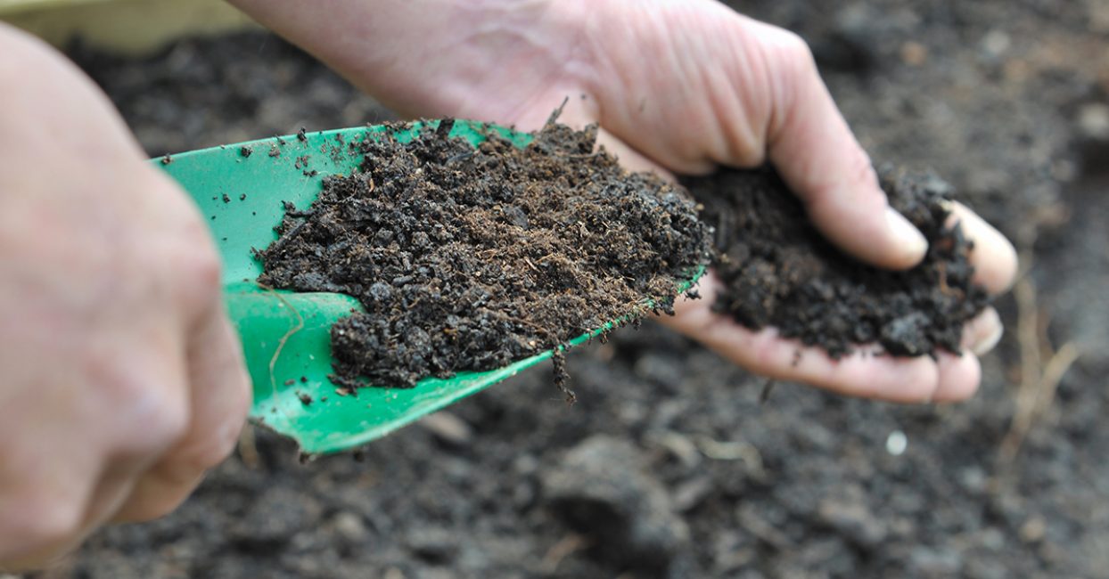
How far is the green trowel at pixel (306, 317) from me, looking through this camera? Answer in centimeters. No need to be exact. About 36 centimetres.
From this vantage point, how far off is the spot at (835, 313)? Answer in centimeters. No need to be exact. About 48 centimetres.
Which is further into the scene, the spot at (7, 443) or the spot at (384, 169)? The spot at (384, 169).
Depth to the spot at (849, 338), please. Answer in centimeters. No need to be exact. About 49 centimetres.
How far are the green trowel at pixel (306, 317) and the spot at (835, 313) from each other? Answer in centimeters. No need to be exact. About 21 centimetres.
